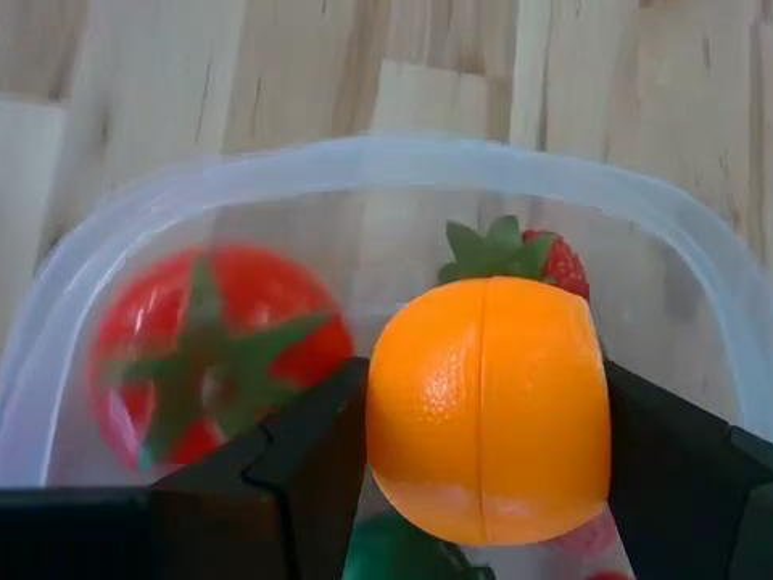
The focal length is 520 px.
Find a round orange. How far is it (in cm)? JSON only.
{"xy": [487, 410], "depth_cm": 8.7}
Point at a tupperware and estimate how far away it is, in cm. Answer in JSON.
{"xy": [405, 161], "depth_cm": 16.7}
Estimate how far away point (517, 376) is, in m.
0.088
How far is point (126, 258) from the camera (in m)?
0.147
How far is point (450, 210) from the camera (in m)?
0.167
